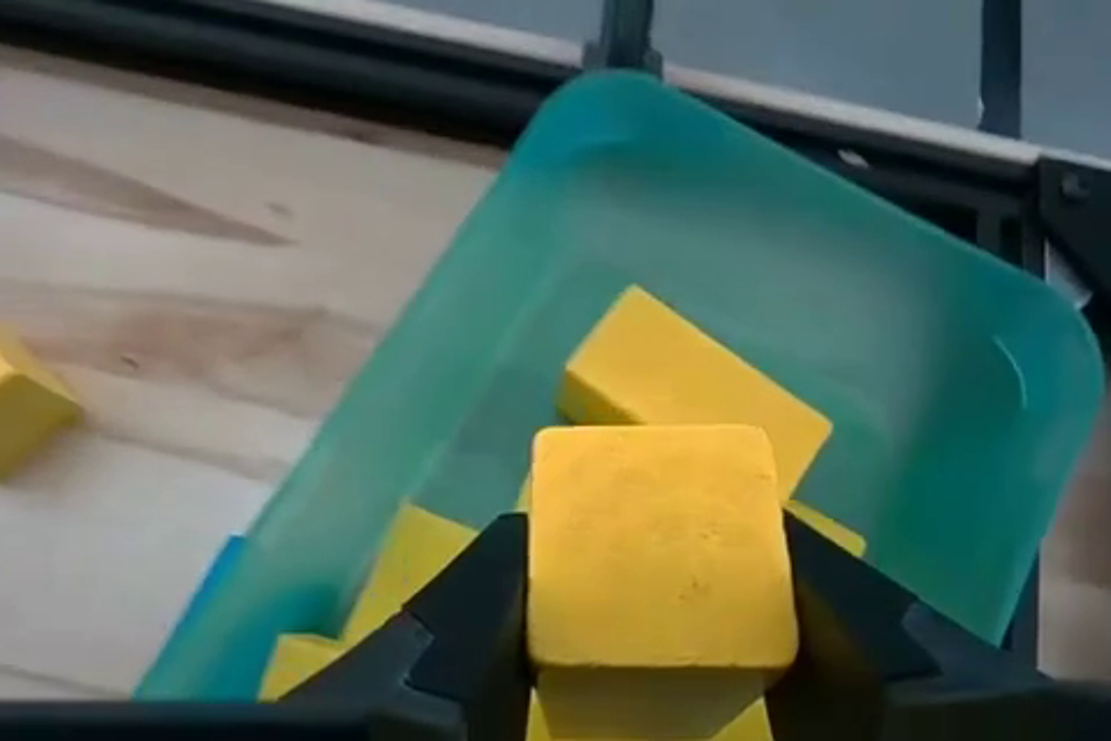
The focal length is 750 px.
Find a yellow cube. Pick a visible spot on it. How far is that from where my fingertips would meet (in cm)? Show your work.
Where the fingertips would meet: at (621, 550), depth ≈ 10.9 cm
Yellow cube: at (292, 656), depth ≈ 14.9 cm
Ahead = object depth - fingertip depth = 14.9 - 10.9 = 4.0 cm
Right of the fingertips ≈ -6.2 cm
Down from the fingertips ≈ 2.8 cm
Straight-line distance = sqrt(ahead^2 + right^2 + down^2) = sqrt(4.0^2 + (-6.2)^2 + 2.8^2) = 7.9 cm
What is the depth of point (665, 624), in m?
0.082
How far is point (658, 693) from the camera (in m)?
0.091
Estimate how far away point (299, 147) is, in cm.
22.7
